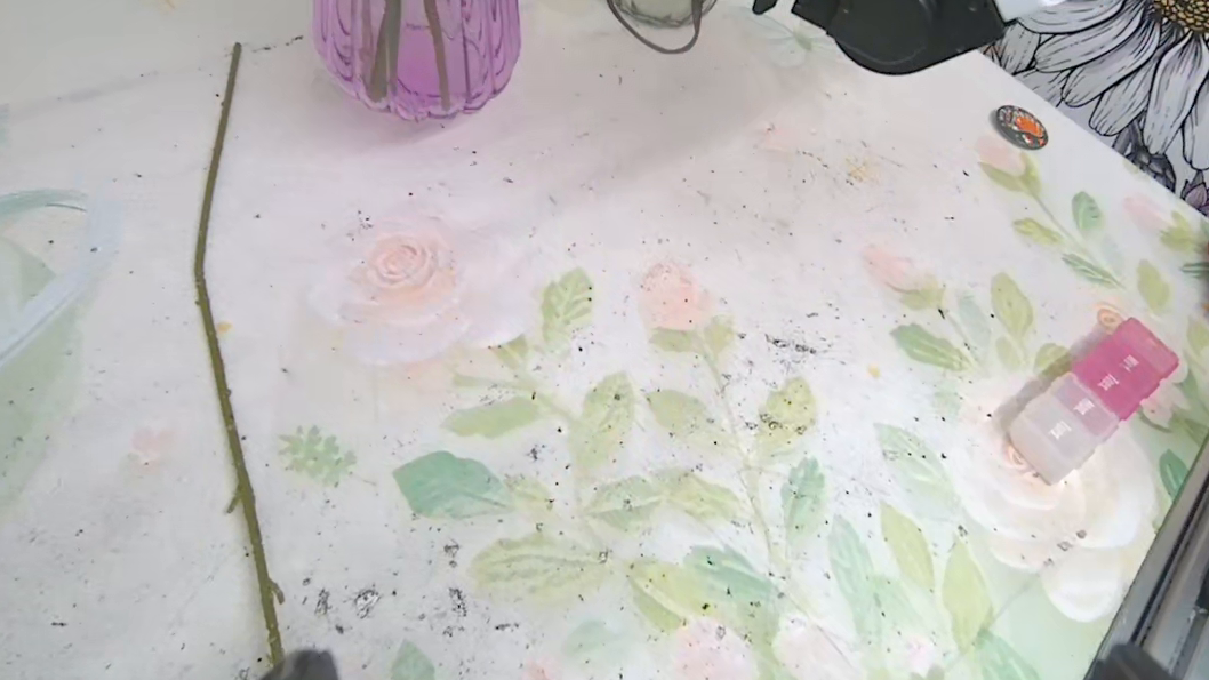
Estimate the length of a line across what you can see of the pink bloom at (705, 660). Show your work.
True size: about 3.7 cm
Opposite edges: (674, 652), (755, 673)
Apparent size = sqrt((755 - 674)^2 + (673 - 652)^2) = 84 px
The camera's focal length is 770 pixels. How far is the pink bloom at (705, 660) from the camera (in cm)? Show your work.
Depth = focal length * true size / apparent size = 770 * 3.7 / 84 = 33.9 cm
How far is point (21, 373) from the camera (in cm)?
33.9
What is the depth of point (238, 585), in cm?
31.0
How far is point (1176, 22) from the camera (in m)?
0.69
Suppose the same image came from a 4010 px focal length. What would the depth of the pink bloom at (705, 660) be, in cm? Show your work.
Depth = focal length * true size / apparent size = 4010 * 3.7 / 84 = 176.6 cm
